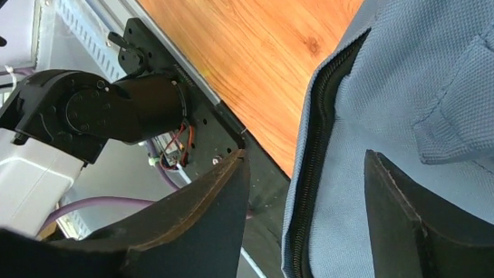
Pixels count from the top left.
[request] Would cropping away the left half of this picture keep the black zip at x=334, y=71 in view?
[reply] Yes
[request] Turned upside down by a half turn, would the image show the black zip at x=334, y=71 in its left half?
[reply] Yes
